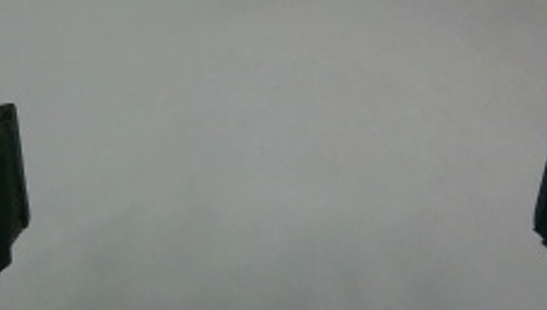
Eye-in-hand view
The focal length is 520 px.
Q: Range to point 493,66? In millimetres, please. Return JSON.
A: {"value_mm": 248}
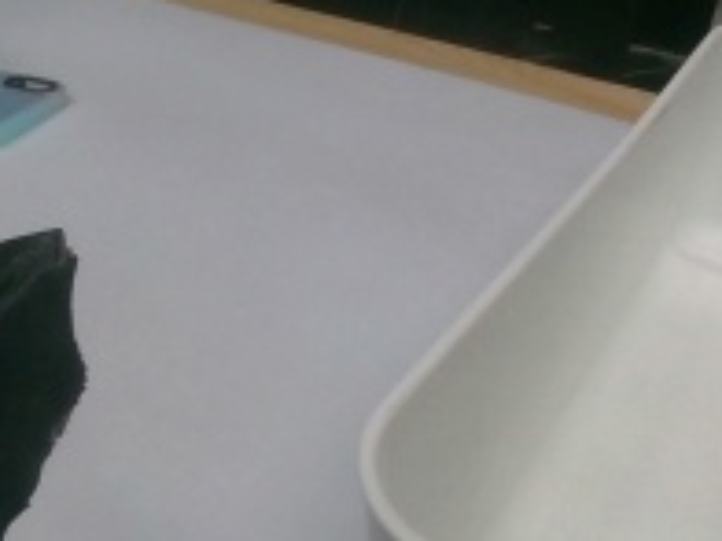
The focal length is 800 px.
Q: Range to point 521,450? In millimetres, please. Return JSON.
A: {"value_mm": 232}
